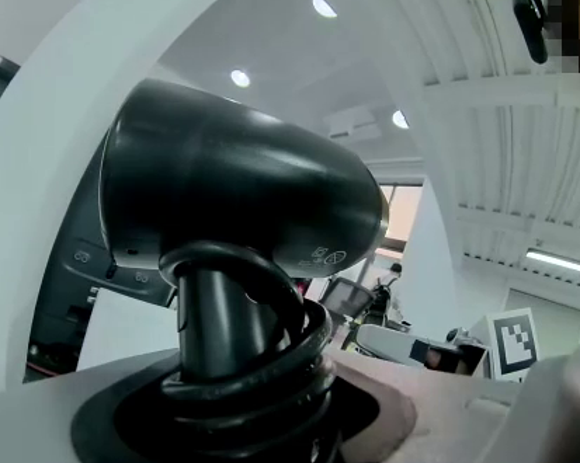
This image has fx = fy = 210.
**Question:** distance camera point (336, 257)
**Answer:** 110 millimeters

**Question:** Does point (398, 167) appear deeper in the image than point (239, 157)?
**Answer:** yes

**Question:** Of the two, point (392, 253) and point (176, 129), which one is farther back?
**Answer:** point (392, 253)

